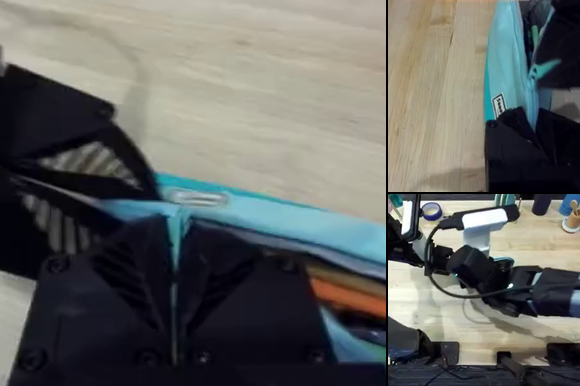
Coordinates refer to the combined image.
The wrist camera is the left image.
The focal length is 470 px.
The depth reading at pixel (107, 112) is 8.4 inches.
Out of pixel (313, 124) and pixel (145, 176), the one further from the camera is pixel (313, 124).
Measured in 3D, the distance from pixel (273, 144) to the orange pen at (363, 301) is 5.0 inches.
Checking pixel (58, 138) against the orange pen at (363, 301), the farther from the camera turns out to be the orange pen at (363, 301).
